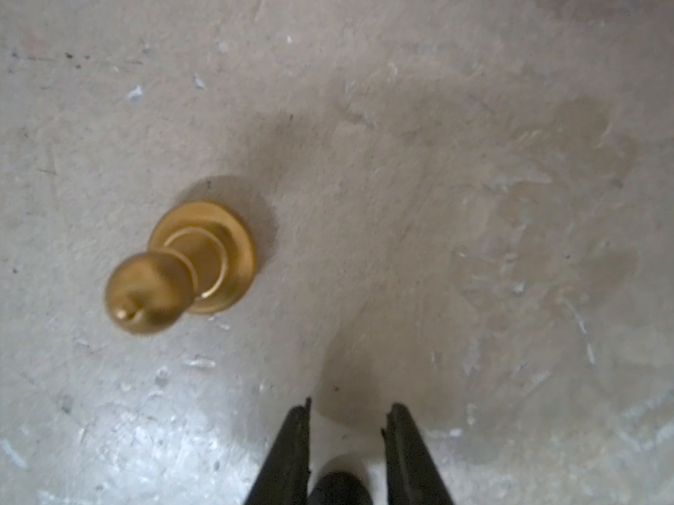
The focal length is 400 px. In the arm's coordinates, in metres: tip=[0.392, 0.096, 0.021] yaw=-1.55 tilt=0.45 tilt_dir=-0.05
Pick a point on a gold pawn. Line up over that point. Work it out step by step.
Gold pawn: at (202, 242)
Where the gripper would land: (346, 406)
Error right in the picture: about -0.032 m
Error up in the picture: about 0.042 m
Picture right, in the arm's axes = (cos(yaw), sin(yaw)) = (cos(-1.55), sin(-1.55)) = (0.021, -1.000)
Picture up, in the arm's axes = (-sin(yaw), cos(yaw)) = (1.000, 0.021)
Move = error right * picture right + error up * picture up = -0.032 * (0.021, -1.000) + 0.042 * (1.000, 0.021) = (0.041, 0.033) m
New position = tip + move = (0.392, 0.096) + (0.041, 0.033) = (0.433, 0.129) m
Length of the move = sqrt(0.041^2 + 0.033^2) = 0.053 m
Already lined up (within 0.02 m)? 0.053 >= 0.02, so no
